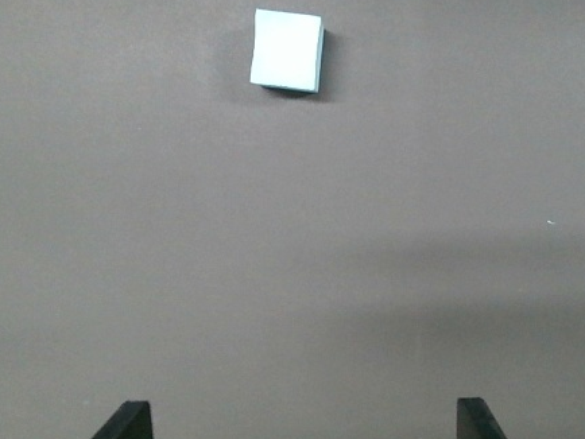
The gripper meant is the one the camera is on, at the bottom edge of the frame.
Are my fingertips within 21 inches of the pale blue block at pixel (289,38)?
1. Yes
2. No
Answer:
1
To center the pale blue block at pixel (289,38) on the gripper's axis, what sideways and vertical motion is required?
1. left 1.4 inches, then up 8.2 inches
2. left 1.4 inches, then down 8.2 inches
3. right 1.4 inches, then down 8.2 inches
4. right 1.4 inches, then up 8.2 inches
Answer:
1
